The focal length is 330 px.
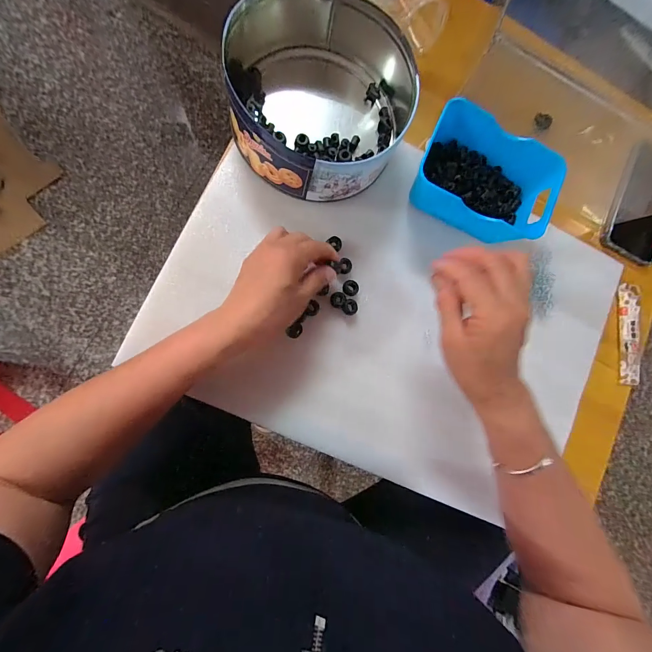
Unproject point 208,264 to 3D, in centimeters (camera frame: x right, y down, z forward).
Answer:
(-12.3, -6.5, 34.8)

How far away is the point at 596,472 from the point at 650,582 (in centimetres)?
99.6

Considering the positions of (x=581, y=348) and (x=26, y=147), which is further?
(x=26, y=147)

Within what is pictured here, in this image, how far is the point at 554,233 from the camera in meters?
0.425

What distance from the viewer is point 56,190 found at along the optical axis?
83.4 centimetres

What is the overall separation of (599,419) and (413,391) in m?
0.279

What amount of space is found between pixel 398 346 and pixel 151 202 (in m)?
0.799

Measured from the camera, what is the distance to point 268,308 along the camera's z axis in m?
0.283

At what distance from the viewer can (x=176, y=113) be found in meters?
0.877

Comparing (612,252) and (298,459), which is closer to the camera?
(612,252)

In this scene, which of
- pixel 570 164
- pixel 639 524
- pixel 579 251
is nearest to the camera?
pixel 579 251

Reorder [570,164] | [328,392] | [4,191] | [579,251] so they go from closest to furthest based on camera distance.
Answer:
[328,392] → [579,251] → [570,164] → [4,191]

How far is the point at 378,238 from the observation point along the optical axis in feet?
1.291

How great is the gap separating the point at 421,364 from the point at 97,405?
310mm

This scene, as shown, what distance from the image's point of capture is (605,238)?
0.448 meters

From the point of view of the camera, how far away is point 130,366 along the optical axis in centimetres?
27.1

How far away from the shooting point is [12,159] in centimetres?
83.7

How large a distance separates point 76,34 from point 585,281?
51.43 inches

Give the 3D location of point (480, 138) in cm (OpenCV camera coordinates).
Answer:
(17.4, -21.1, 37.3)

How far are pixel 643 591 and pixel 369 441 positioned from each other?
1281 mm

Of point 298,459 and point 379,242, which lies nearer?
point 379,242

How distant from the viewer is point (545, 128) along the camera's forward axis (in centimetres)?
45.4

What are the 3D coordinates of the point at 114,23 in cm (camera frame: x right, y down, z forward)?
(-57.0, -81.6, 89.4)
